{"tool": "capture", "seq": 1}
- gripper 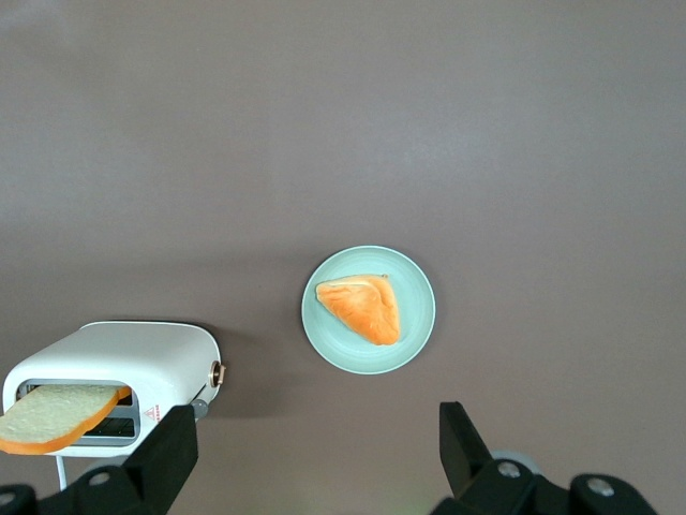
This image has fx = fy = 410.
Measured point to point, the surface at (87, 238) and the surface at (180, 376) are 286 millimetres apart.
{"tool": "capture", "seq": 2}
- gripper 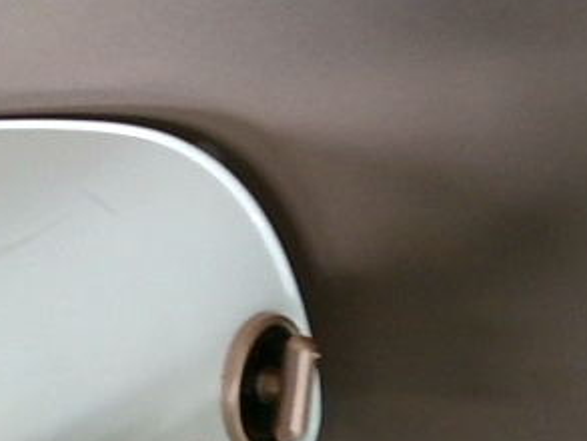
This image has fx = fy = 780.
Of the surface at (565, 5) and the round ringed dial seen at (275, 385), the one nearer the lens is the surface at (565, 5).
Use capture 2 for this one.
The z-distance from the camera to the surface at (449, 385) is 238 millimetres.
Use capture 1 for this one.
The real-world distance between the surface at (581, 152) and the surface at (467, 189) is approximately 175 millimetres.
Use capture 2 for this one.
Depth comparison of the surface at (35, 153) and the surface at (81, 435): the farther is the surface at (35, 153).
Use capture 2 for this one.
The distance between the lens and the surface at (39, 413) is 155 millimetres.
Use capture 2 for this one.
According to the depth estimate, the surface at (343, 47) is 204 millimetres from the camera.
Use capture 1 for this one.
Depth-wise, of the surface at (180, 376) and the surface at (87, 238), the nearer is the surface at (180, 376).
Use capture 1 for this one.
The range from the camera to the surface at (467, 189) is 617 millimetres.
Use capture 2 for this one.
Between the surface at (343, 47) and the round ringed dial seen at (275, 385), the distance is 93 millimetres.
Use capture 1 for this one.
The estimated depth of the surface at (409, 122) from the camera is 603 millimetres.
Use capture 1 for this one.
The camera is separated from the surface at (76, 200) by 625 millimetres.
